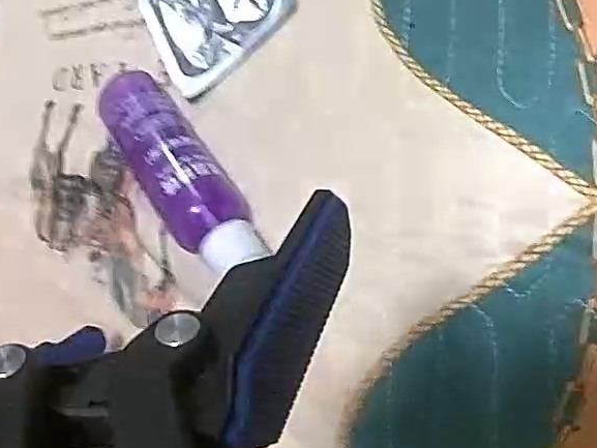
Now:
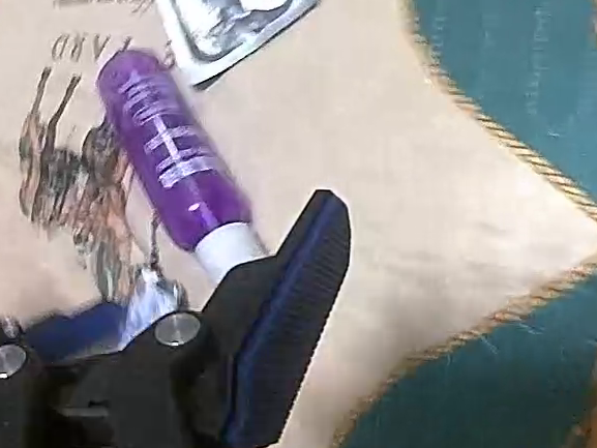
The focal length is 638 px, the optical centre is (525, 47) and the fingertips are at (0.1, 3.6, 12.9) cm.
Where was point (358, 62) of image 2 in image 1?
[337, 60]
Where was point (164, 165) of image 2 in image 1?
[165, 174]
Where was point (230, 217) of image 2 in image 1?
[229, 215]
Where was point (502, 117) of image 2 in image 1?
[473, 96]
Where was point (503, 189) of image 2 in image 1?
[480, 164]
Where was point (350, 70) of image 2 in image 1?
[330, 69]
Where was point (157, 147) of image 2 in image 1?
[157, 157]
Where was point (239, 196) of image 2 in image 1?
[236, 195]
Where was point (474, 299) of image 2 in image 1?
[461, 269]
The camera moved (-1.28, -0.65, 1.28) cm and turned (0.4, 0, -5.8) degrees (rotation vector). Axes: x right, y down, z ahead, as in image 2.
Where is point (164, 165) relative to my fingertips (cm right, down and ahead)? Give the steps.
Match in image 1: (165, 174)
Lens distortion: too large to triangulate
Depth by eye ≈ 19.8 cm
Right of the camera ≈ -12.9 cm
Down from the camera ≈ 4.2 cm
Offset = (right, down, depth) - fingertips = (-12.9, 4.2, 19.8) - (0.1, 3.6, 12.9) = (-13.0, 0.6, 6.9) cm
Between the fingers? no
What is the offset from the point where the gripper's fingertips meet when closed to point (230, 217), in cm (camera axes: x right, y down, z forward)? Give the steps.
Match in image 1: (229, 215)
Lens distortion: too large to triangulate
Depth by eye ≈ 19.8 cm
Right of the camera ≈ -10.2 cm
Down from the camera ≈ 5.9 cm
Offset = (right, down, depth) - fingertips = (-10.2, 5.9, 19.8) - (0.1, 3.6, 12.9) = (-10.3, 2.3, 6.9) cm
Between the fingers? no
